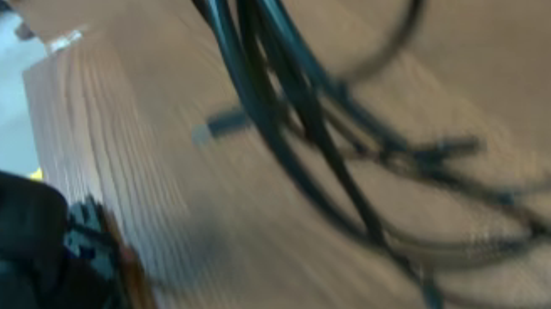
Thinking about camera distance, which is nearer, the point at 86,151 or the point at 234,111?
the point at 234,111

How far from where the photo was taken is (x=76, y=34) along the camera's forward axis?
0.940 metres

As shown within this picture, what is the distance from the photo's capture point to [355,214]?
0.482 m

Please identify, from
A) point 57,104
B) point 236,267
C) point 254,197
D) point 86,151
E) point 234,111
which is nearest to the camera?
point 236,267

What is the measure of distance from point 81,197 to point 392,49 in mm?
389

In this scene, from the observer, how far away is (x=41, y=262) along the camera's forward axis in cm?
40.0

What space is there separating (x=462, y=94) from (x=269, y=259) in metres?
0.245

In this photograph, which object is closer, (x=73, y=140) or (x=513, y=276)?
(x=513, y=276)

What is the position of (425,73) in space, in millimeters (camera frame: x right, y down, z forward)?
(158, -86, 562)

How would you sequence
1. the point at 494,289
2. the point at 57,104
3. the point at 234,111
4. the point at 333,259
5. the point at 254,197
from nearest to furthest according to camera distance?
the point at 494,289 < the point at 333,259 < the point at 254,197 < the point at 234,111 < the point at 57,104

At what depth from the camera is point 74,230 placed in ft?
1.822

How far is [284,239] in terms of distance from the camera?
0.491m

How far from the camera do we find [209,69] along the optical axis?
2.367 feet

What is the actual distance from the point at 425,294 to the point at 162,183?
322 millimetres

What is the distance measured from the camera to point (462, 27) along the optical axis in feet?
1.929

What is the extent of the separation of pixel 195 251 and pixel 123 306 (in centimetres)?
8.0

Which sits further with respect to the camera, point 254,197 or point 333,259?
point 254,197

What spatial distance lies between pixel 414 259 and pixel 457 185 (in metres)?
0.080

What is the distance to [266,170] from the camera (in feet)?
1.829

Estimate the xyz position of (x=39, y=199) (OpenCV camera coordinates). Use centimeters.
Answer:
(-16.8, 3.3, 41.7)

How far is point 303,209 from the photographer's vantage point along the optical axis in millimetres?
506

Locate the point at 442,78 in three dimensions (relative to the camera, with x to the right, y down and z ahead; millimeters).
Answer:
(172, -79, 548)

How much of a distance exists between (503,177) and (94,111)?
0.539 meters
